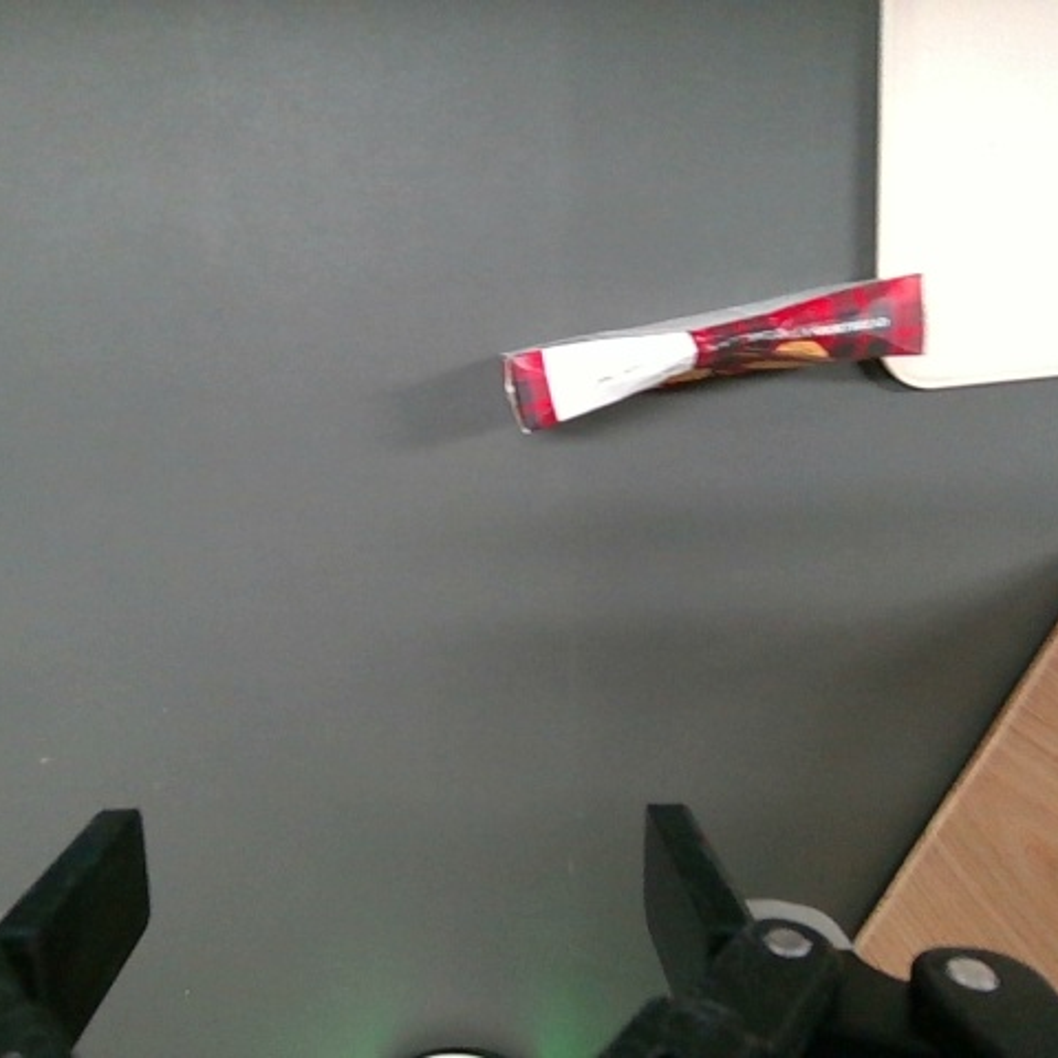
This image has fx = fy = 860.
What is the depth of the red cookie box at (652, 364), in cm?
42.5
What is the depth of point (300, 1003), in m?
0.665
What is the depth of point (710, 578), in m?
0.564
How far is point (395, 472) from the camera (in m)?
0.552
